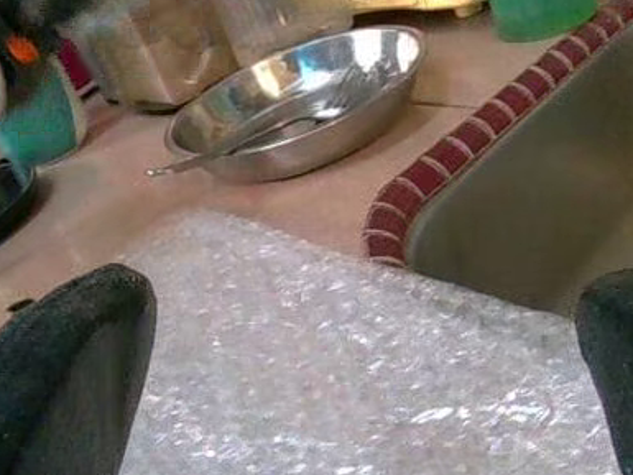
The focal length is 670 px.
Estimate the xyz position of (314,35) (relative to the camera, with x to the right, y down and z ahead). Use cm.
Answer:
(-0.1, -14.5, 47.7)

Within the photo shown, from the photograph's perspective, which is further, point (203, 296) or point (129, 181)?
point (129, 181)

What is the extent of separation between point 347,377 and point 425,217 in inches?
5.25

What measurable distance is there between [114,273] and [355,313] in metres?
0.124

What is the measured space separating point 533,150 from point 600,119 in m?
0.066

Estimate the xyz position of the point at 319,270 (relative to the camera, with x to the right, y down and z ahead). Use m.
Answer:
(0.001, 0.012, 0.238)

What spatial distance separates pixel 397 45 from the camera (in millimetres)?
389

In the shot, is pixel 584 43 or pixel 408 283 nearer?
pixel 408 283

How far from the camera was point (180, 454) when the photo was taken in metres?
0.189

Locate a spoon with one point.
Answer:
[250,140]

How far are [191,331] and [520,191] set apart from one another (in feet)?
0.654

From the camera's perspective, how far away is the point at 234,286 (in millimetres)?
252

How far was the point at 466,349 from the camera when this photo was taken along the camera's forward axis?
17.8cm

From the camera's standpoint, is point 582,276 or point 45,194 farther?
point 45,194

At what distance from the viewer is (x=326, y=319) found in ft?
0.701

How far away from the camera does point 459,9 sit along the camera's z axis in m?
0.445

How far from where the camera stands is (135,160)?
18.73 inches

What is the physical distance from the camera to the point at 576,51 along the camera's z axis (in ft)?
1.230
